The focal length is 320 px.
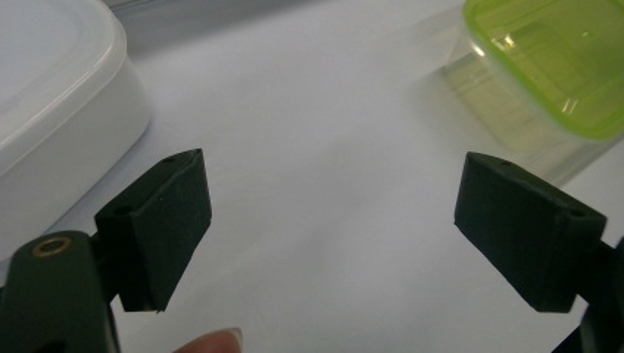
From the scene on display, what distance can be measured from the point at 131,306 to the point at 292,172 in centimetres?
12.0

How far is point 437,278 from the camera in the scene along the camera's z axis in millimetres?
175

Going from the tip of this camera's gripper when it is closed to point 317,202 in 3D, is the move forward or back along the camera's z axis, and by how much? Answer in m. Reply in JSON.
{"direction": "forward", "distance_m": 0.069}

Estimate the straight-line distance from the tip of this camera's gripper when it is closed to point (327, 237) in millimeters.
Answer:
68

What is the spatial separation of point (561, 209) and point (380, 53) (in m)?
0.196

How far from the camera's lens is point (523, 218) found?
0.255 feet

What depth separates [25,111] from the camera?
0.112 metres

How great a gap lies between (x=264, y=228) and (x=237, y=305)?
0.130 feet

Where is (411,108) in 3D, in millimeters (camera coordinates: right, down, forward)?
(70, -47, 221)

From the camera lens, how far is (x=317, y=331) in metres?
0.154

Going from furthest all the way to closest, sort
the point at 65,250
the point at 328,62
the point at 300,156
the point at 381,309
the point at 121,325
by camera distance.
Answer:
the point at 328,62, the point at 300,156, the point at 381,309, the point at 121,325, the point at 65,250

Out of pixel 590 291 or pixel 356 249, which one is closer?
pixel 590 291

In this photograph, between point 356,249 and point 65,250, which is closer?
point 65,250

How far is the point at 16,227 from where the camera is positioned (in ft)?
0.445

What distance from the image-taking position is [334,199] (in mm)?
184

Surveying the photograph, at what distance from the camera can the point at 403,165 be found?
0.201 meters

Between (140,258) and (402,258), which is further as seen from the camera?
(402,258)

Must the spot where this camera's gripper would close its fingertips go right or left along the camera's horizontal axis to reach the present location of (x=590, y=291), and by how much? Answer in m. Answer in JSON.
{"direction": "right", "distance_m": 0.050}

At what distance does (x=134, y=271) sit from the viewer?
0.071 metres

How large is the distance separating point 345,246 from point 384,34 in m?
0.170

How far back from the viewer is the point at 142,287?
0.239 ft

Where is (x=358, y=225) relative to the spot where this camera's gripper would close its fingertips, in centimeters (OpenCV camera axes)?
(1.6, 2.1, 6.8)

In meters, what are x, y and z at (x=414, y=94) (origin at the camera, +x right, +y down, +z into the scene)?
(0.074, -0.058, 0.226)

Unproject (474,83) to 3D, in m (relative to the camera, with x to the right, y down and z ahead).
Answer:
(0.125, -0.071, 0.240)

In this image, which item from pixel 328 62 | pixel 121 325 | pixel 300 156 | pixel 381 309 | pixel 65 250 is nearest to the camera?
pixel 65 250

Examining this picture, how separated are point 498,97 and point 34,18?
0.902ft

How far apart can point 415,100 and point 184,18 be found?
17.2 centimetres
